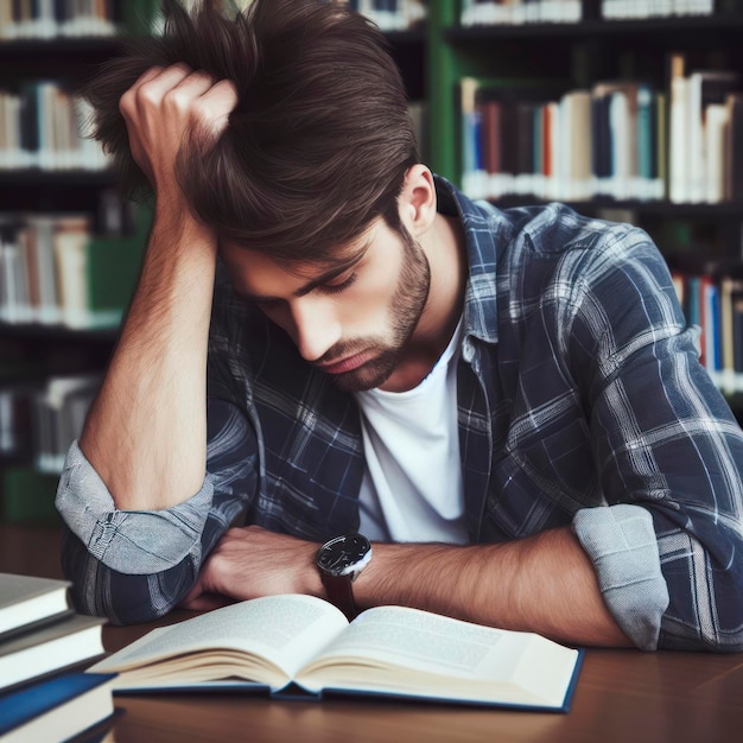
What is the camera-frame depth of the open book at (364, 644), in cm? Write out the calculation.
Edges: (101, 660), (577, 681)
True span across the line of sight ≈ 38.2 cm
Span in pixels = √((577 − 101)² + (681 − 660)²) = 476 px
Focal length ≈ 1050 px
Depth = focal length × true span ÷ span in pixels = 1050 × 38.2 ÷ 476 = 84.3 cm
